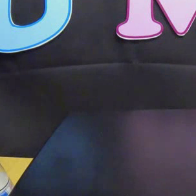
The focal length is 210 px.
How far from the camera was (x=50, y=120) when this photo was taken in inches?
24.05

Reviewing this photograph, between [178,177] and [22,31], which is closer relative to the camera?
[178,177]

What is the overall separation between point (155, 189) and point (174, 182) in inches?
0.77

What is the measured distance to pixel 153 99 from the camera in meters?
0.565

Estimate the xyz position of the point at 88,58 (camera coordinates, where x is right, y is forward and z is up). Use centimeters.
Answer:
(-2.8, 54.2, 11.7)

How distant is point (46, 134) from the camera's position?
24.67 inches

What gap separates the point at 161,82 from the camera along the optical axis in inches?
21.51

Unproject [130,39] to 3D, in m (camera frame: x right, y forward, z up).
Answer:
(0.073, 0.516, 0.171)

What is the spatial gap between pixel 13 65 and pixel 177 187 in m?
0.548

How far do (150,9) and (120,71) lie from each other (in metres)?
0.200

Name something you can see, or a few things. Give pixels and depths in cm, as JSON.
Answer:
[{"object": "black toaster oven", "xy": [170, 165], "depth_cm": 18.6}]

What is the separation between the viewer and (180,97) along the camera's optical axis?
0.555 metres

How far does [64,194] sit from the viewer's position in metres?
0.170

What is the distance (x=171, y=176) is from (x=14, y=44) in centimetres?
53.8

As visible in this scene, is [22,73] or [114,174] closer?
[114,174]

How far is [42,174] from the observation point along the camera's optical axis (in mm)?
202

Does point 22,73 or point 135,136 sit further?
point 22,73

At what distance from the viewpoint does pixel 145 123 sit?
281 millimetres
